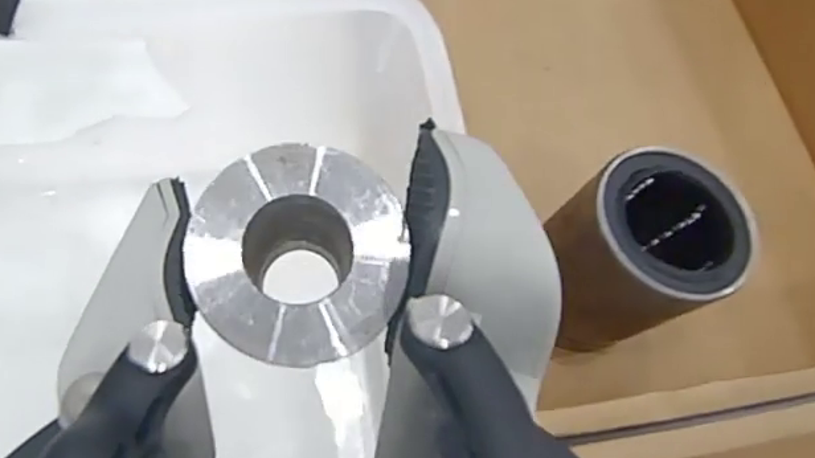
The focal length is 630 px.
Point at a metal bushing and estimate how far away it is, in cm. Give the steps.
Pixel: (274, 201)
Opposite edges: (184, 255), (408, 255)
Span in pixels = 408 - 184 = 224 px
True span ≈ 3.8 cm
Depth = focal length * true span / span in pixels = 630 * 3.8 / 224 = 10.7 cm
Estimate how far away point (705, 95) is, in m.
0.29
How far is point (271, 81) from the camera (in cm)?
20.4
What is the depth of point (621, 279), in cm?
18.4
